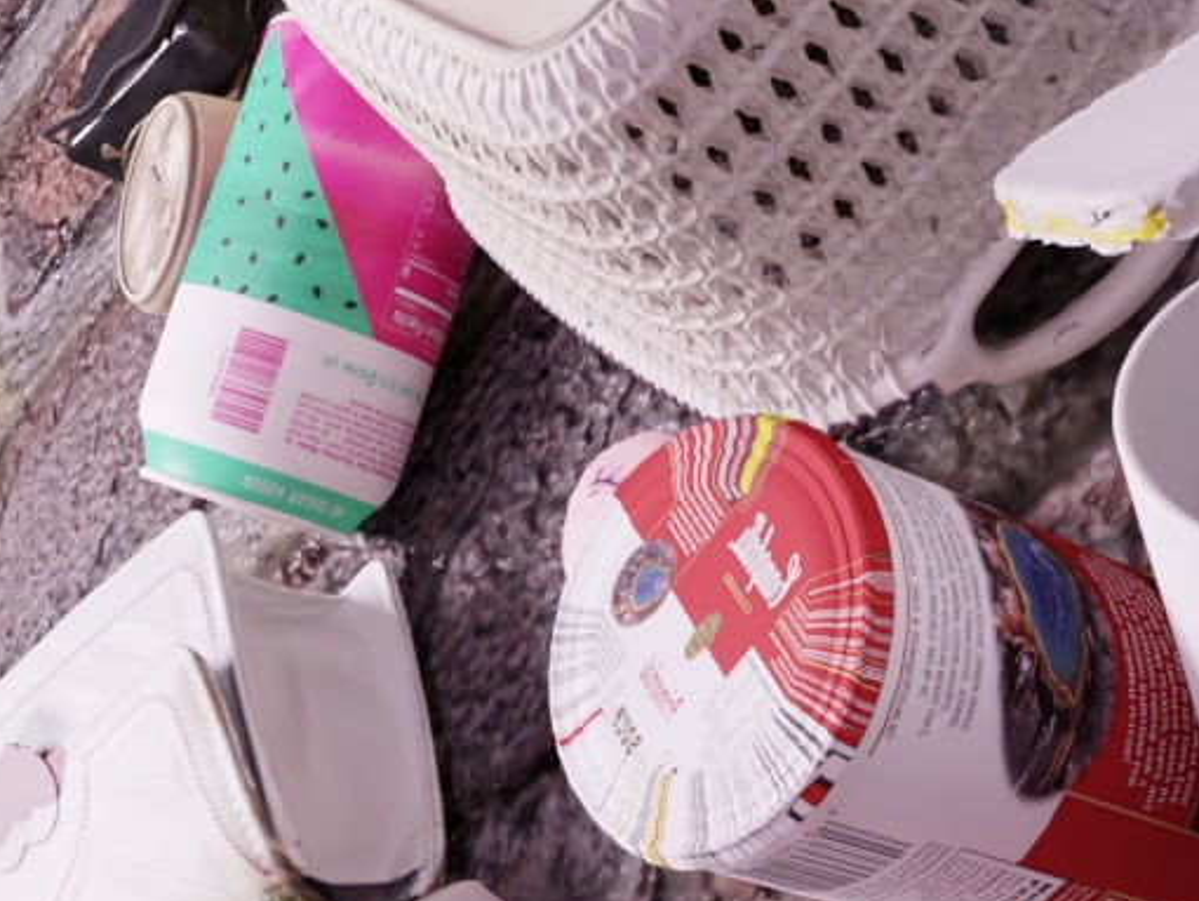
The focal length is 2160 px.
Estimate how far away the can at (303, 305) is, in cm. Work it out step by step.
Edge pixels: (300, 25), (152, 481)
Physical span ≈ 15.7 cm
Apparent span = √((300 − 152)² + (481 − 25)²) = 479 px
Depth = focal length × physical span ÷ apparent span = 2160 × 15.7 ÷ 479 = 70.8 cm
